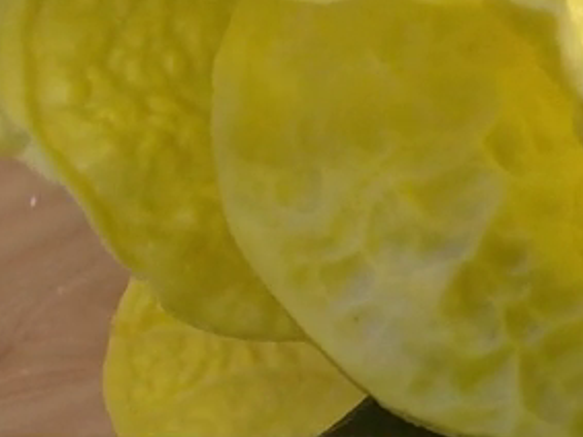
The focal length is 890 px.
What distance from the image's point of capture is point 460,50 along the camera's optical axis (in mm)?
83

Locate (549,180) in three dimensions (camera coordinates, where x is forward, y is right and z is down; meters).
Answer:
(0.079, 0.023, -0.003)

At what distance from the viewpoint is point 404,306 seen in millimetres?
82

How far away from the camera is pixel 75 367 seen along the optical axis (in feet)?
0.97

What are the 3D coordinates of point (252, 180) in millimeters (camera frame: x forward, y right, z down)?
(91, -3, -4)

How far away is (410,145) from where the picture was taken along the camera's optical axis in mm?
84

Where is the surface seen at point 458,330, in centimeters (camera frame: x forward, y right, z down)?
(8.0, 1.5, 1.0)

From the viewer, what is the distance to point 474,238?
0.08 meters

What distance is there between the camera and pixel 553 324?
0.08m

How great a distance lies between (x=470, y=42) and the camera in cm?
8.2

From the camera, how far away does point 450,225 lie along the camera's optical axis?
81 mm

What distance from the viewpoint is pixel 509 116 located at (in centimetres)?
8.0
